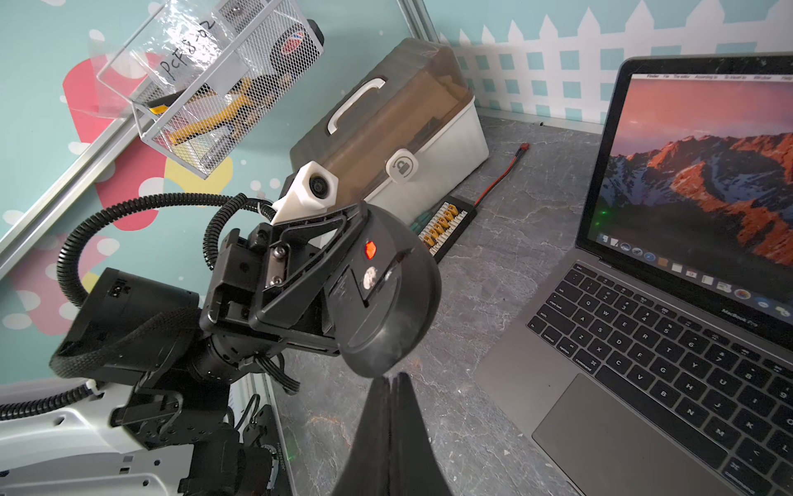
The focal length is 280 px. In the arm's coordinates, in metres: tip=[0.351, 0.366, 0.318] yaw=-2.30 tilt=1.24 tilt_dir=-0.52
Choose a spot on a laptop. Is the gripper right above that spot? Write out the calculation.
Laptop: pixel (637, 370)
Going straight down, the gripper lands at: (539, 469)
Offset right in the image ≈ 0.119 m
Offset up in the image ≈ 0.071 m
Image right, in the arm's axes = (cos(yaw), sin(yaw)) = (cos(-2.30), sin(-2.30)) = (-0.666, -0.746)
Image up, in the arm's axes = (-sin(yaw), cos(yaw)) = (0.746, -0.666)
Move = offset right * image right + offset up * image up = 0.119 * (-0.666, -0.746) + 0.071 * (0.746, -0.666) = (-0.026, -0.136) m
Goal = tip + move = (0.351, 0.366) + (-0.026, -0.136) = (0.325, 0.230) m
Distance to move = sqrt((-0.026)^2 + (-0.136)^2) = 0.138 m
Lined up (within 0.02 m)? 0.138 >= 0.02, so no
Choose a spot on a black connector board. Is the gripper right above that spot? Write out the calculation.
Black connector board: pixel (452, 212)
Going straight down, the gripper lands at: (539, 469)
Offset right in the image ≈ -0.031 m
Offset up in the image ≈ 0.348 m
Image right, in the arm's axes = (cos(yaw), sin(yaw)) = (cos(-2.30), sin(-2.30)) = (-0.666, -0.746)
Image up, in the arm's axes = (-sin(yaw), cos(yaw)) = (0.746, -0.666)
Move = offset right * image right + offset up * image up = -0.031 * (-0.666, -0.746) + 0.348 * (0.746, -0.666) = (0.280, -0.209) m
Goal = tip + move = (0.351, 0.366) + (0.280, -0.209) = (0.631, 0.157) m
Distance to move = sqrt(0.280^2 + (-0.209)^2) = 0.349 m
Lined up (within 0.02 m)? 0.349 >= 0.02, so no
